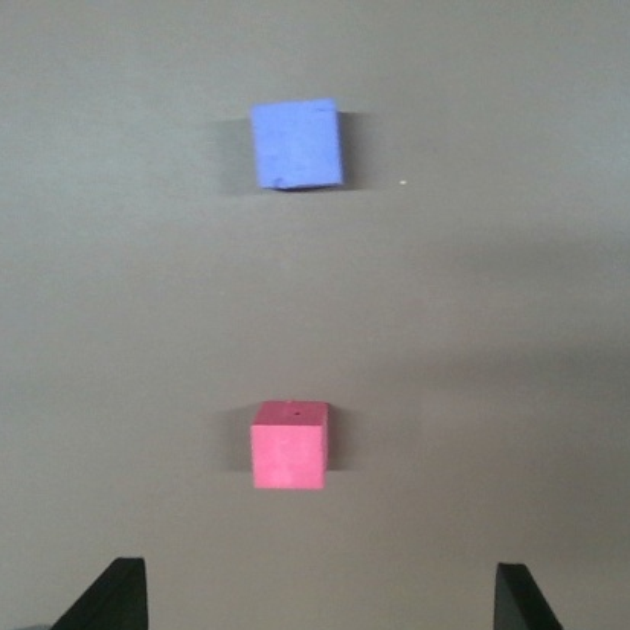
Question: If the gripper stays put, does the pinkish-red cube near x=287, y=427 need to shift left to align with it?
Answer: no

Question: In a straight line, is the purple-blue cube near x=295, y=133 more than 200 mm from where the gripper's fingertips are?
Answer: yes

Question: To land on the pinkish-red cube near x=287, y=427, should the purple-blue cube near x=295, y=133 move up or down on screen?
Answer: down

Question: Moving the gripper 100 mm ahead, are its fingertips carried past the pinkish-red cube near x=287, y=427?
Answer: no

